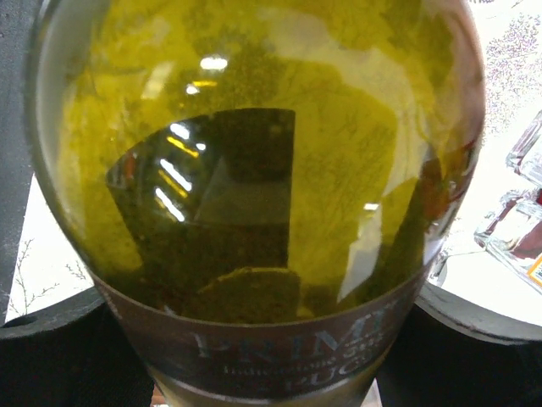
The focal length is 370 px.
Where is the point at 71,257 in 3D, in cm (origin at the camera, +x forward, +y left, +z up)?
(23.7, 13.0, -3.5)

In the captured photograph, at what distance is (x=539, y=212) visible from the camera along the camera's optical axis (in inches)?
12.80

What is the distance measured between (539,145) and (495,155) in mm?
32

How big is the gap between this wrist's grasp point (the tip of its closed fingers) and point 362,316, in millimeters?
107

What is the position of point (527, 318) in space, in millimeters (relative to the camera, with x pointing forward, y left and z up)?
(516, -365, -164)

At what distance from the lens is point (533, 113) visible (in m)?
0.308

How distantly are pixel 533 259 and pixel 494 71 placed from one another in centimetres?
16.6

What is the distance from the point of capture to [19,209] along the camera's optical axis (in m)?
0.213

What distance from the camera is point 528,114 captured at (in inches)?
12.13

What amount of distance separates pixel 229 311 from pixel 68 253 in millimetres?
231

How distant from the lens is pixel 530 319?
0.522 meters

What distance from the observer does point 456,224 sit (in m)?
0.352

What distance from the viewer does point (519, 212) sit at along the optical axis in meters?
0.338

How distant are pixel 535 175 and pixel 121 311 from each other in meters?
0.355

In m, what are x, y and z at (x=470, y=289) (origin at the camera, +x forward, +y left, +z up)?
(0.410, -0.224, -0.097)

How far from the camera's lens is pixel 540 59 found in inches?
11.08

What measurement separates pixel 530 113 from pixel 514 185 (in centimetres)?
7.4

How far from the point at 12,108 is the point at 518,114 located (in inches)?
14.18

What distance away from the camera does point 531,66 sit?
0.281 meters

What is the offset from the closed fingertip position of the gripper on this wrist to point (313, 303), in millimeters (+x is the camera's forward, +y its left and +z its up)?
(-106, -7, 8)
